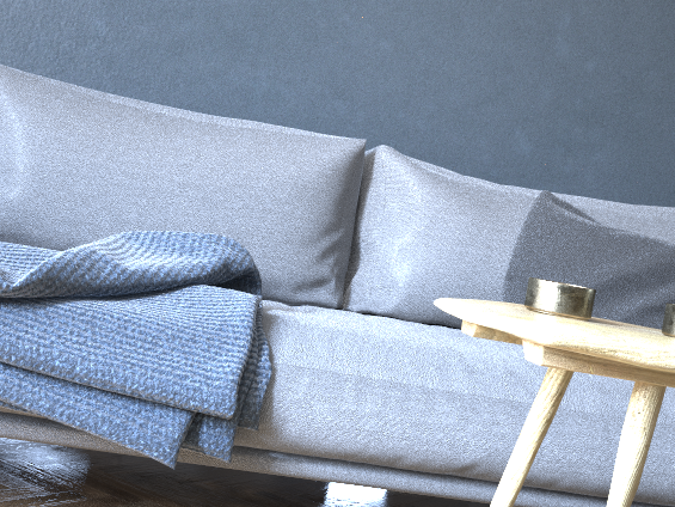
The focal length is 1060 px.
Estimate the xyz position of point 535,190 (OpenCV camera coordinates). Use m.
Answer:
(0.46, -0.15, 2.47)

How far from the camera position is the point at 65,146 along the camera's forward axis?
6.91ft

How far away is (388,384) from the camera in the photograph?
1.73 meters

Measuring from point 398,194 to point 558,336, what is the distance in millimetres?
1438

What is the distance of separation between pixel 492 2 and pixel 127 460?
4.68 feet

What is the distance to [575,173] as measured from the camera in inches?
108

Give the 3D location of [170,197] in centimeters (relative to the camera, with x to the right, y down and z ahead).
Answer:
(-34, -11, 214)

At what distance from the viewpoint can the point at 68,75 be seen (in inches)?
97.3

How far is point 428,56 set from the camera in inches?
104

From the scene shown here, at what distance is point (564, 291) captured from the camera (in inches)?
43.1

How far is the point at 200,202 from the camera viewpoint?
216 centimetres

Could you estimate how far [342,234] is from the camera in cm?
232

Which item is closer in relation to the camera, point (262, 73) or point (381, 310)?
point (381, 310)

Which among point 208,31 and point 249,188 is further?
point 208,31

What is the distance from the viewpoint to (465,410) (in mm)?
1730

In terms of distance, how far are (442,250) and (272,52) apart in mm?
682

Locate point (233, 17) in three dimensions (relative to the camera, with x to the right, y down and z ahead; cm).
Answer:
(-25, -57, 254)

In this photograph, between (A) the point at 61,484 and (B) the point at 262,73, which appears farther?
(B) the point at 262,73

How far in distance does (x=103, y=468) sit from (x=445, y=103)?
1.20 metres

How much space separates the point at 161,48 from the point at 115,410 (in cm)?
122

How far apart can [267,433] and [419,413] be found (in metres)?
0.25

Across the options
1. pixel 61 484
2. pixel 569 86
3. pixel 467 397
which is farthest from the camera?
pixel 569 86

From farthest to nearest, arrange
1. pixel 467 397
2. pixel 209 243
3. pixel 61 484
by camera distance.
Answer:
pixel 61 484 > pixel 209 243 > pixel 467 397
